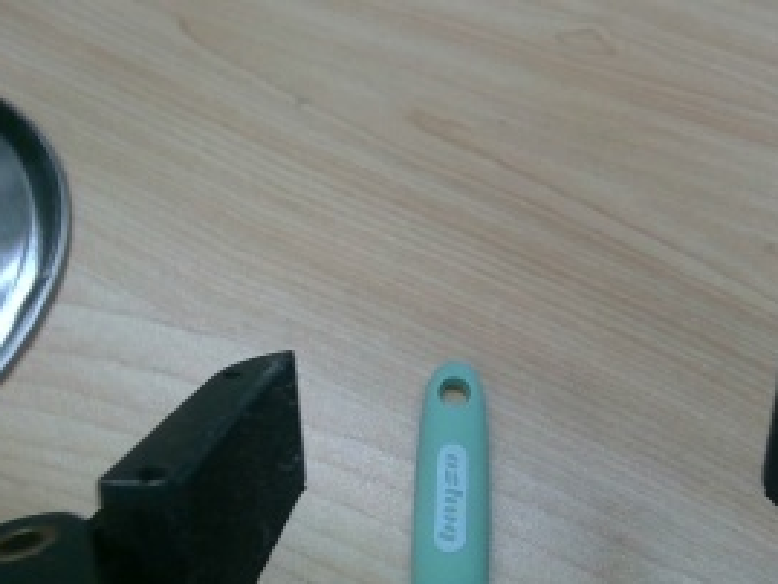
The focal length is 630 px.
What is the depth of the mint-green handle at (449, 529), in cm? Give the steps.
Physical size ≈ 1.6 cm
Opposite edges: (415, 529), (487, 529)
Size in pixels = 487 - 415 = 72 px
Depth = focal length · physical size / size in pixels = 630 · 1.6 / 72 = 14.0 cm
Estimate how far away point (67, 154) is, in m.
0.191
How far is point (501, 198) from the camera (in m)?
0.190
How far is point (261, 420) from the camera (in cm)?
8.4
